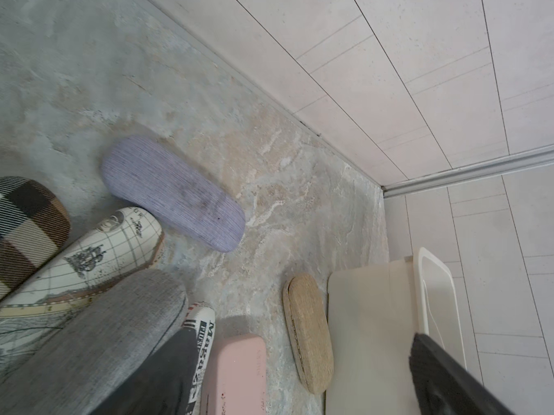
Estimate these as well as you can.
[request] How far away does the tan case near (303, 305) sit from the point where this was shot? Answer in centimeters.
[reply] 38.4
[request] Could you tell me how far to the left or right the tan case near (303, 305) is from the fingers? Answer in centimeters. Use signs: + is right.
[reply] -0.5
